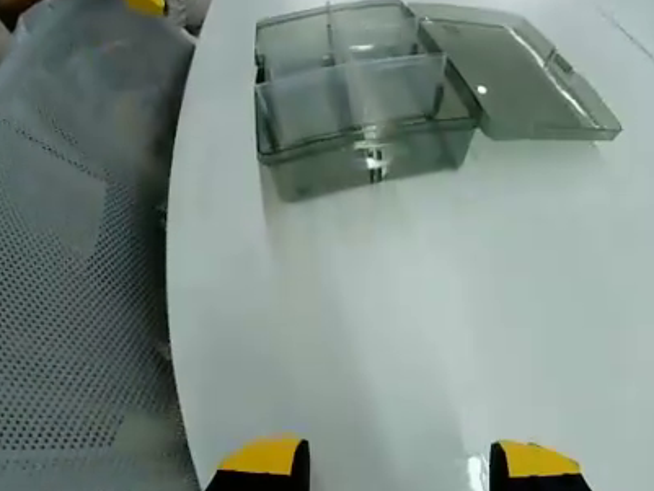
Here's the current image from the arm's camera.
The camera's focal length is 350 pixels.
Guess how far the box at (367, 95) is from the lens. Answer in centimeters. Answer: Estimated at 19.9 centimeters.
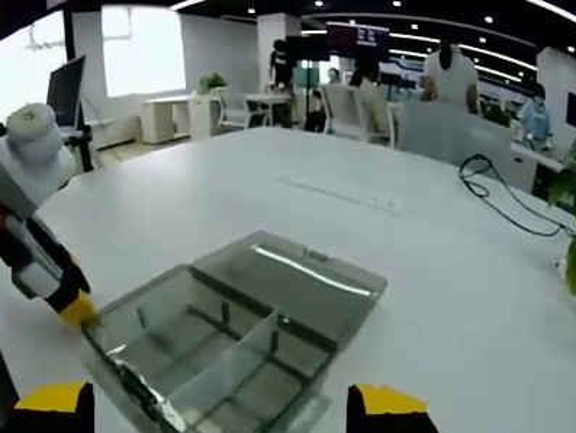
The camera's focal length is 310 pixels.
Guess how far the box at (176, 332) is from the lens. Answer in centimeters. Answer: Estimated at 25.0 centimeters.
